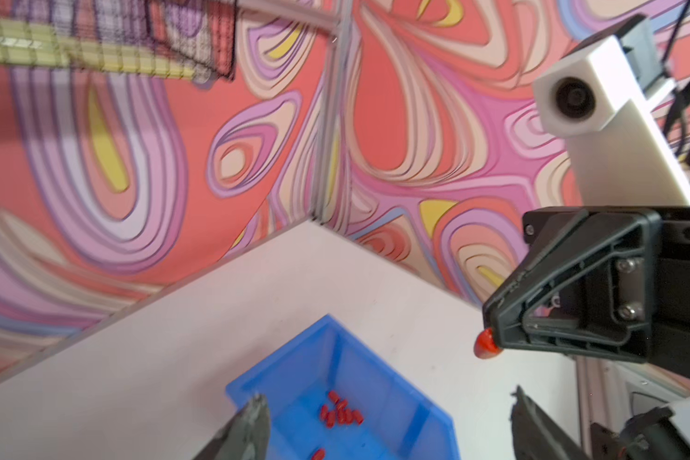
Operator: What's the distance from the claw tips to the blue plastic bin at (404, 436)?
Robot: 0.362 m
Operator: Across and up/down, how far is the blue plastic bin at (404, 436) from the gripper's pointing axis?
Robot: right 0.024 m; down 0.310 m
